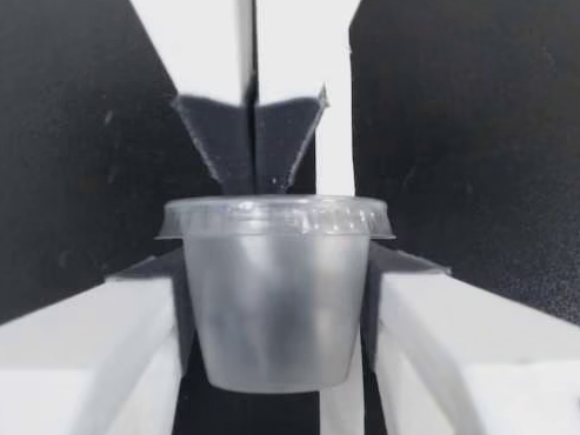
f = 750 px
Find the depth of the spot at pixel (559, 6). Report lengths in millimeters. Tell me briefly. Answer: Around 183 mm.
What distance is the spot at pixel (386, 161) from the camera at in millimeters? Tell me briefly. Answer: Roughly 169 mm.
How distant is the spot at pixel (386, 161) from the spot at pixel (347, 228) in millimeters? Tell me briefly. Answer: 65 mm
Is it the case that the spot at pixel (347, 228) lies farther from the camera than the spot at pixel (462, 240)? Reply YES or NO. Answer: NO
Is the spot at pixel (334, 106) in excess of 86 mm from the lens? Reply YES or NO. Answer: YES
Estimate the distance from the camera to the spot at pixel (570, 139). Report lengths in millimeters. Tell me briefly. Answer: Estimated at 170 mm.
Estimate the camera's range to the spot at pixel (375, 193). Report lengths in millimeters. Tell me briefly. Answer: About 167 mm.
